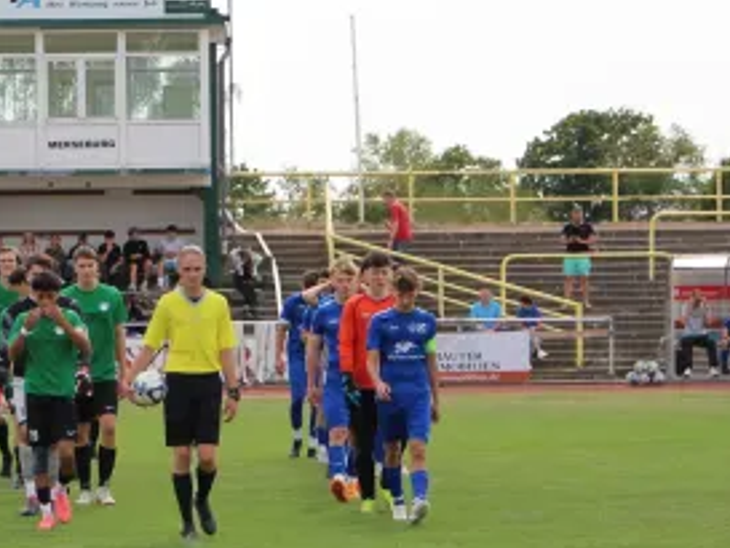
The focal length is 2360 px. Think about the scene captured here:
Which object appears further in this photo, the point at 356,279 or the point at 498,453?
the point at 498,453

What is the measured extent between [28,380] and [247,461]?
6.60m

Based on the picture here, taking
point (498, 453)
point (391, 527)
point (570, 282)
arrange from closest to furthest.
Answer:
point (391, 527) → point (498, 453) → point (570, 282)

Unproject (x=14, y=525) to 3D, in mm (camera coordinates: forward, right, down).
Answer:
(16365, -2445, 1756)

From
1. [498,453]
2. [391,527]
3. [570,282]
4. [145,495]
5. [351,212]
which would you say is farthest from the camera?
[351,212]

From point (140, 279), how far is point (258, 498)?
2677cm

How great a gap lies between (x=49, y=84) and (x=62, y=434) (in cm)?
3229

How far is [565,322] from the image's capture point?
137ft

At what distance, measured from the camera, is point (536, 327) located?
42.1 m

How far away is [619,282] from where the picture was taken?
48.5 m

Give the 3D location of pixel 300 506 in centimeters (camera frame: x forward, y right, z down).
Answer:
(1792, -49, 177)

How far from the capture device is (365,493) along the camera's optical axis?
17.7 meters

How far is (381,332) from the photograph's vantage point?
16.5 m

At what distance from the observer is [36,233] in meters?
49.5

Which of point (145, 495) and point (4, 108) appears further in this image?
point (4, 108)

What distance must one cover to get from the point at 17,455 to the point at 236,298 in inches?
1074

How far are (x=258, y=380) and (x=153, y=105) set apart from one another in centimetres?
957

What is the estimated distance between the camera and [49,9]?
47.8 metres

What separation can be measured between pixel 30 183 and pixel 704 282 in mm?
14792

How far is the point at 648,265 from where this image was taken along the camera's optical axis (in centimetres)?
4904

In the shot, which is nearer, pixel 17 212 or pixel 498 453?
pixel 498 453

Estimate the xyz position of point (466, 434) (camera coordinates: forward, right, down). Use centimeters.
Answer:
(2664, 114, 180)

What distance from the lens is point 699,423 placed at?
28294 mm
